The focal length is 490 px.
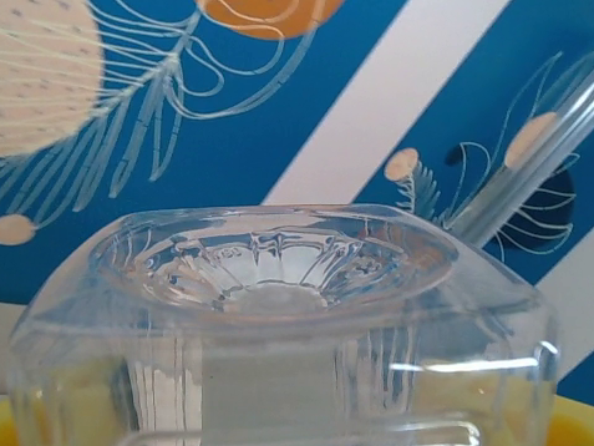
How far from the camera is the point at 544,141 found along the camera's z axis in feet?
2.414

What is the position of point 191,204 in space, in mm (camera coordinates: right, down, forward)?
(-109, -19, 502)

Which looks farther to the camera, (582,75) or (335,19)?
(582,75)

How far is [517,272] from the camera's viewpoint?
0.755 metres

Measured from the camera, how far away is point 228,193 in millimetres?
517

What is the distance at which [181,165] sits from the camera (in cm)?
46.4

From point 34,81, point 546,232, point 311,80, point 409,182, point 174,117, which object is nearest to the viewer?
point 34,81

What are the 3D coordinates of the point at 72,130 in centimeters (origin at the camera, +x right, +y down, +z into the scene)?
(-18.4, -7.6, 39.1)

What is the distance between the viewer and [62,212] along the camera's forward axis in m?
0.434

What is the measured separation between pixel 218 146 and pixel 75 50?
15.8 cm

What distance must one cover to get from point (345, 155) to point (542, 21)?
0.947 ft

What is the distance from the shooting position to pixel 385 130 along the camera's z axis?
572 millimetres

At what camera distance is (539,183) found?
75.7 cm

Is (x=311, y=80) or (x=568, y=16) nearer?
(x=311, y=80)

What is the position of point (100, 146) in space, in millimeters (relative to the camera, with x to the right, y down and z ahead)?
(-169, -66, 411)

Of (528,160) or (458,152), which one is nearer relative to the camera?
(458,152)

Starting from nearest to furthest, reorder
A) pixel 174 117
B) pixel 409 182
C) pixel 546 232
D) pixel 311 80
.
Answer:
1. pixel 174 117
2. pixel 311 80
3. pixel 409 182
4. pixel 546 232

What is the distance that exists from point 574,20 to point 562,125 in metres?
0.163

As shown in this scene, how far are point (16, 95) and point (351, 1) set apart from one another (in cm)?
29.4

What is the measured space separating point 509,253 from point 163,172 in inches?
21.96

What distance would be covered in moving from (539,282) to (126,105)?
627 mm

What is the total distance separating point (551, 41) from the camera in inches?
24.25

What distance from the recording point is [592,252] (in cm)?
69.3
